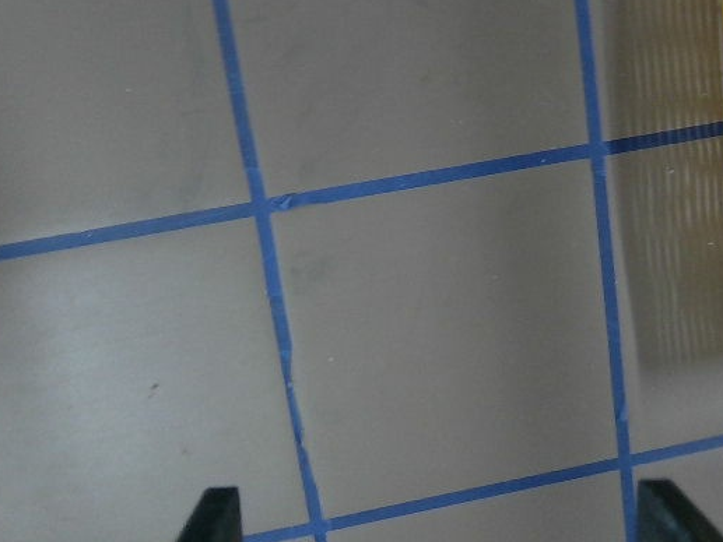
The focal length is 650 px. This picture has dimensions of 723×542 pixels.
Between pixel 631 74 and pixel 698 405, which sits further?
pixel 698 405

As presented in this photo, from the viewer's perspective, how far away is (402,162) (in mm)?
443

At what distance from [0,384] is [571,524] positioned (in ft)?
1.408

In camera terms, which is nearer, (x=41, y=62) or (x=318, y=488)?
(x=41, y=62)

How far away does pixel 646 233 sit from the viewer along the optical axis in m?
0.463

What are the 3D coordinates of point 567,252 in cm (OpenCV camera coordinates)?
(14.8, -1.4, 46.2)

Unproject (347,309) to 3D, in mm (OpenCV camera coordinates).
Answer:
(-10, 27, 460)

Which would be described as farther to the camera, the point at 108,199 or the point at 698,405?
the point at 698,405

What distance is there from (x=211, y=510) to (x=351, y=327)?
0.329 metres

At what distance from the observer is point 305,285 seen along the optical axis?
17.91 inches

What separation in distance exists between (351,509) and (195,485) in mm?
116

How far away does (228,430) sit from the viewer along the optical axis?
0.470 meters

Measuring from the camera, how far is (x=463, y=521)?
495 mm

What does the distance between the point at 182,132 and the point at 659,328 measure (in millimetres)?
368

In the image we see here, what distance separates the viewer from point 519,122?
1.454 ft

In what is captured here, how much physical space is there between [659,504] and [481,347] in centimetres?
34.1

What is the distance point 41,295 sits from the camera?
0.445 m

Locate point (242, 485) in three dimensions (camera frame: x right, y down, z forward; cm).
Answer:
(-8.6, 15.6, 47.9)

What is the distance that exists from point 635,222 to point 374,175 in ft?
0.630

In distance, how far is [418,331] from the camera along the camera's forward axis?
46.6 cm

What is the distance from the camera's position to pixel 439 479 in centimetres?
48.8
